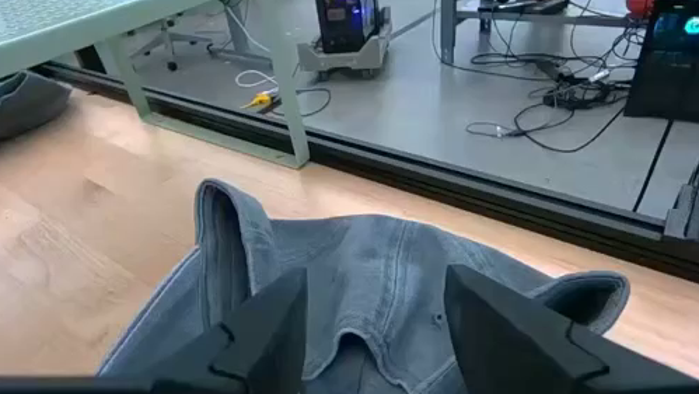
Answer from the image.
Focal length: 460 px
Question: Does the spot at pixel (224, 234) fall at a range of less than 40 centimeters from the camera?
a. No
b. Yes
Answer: b

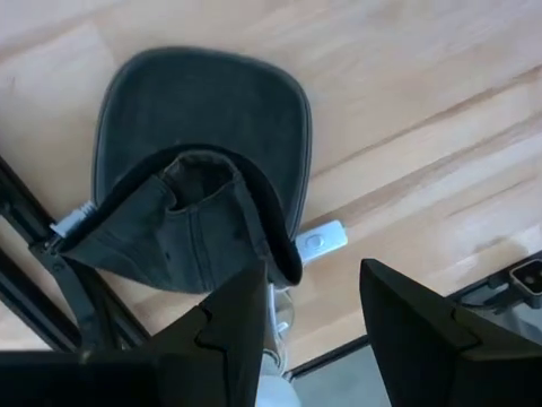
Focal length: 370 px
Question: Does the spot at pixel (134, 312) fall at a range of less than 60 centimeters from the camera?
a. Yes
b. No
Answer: a

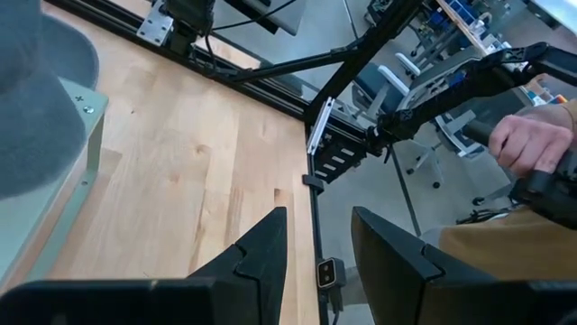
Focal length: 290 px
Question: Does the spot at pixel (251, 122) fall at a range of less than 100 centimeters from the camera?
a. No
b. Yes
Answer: b

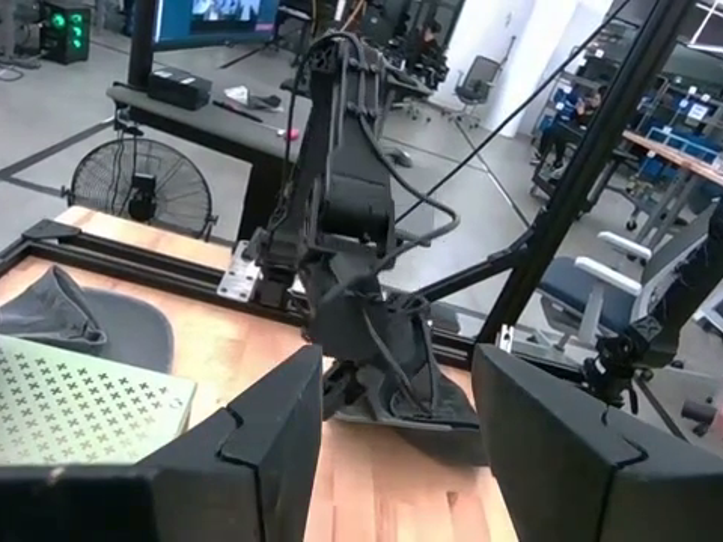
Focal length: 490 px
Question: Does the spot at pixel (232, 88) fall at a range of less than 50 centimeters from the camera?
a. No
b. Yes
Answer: a

